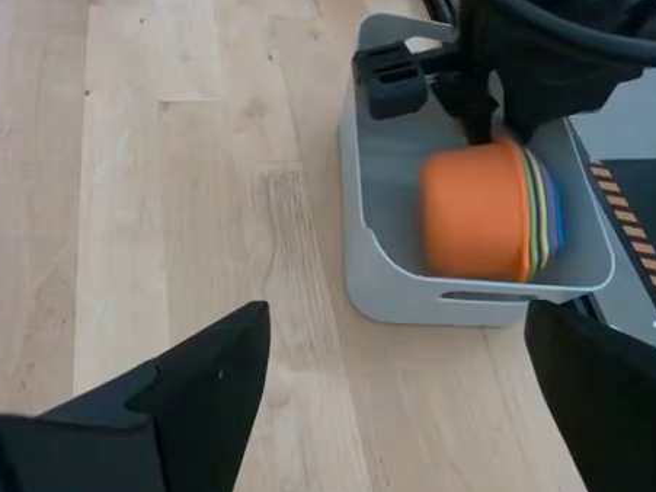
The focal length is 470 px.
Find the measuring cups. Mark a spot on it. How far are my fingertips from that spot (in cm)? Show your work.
Where the fingertips would meet: pixel (395, 319), depth ≈ 10.9 cm
Measuring cups: pixel (473, 214), depth ≈ 25.8 cm
Ahead = object depth - fingertip depth = 25.8 - 10.9 = 14.9 cm
Right of the fingertips ≈ 5.7 cm
Down from the fingertips ≈ -3.2 cm
Distance = sqrt(ahead^2 + right^2 + down^2) = sqrt(14.9^2 + 5.7^2 + (-3.2)^2) = 16.3 cm
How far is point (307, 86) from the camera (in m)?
0.37
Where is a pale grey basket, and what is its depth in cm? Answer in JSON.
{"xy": [466, 302], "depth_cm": 26.0}
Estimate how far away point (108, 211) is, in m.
0.28
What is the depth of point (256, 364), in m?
0.10
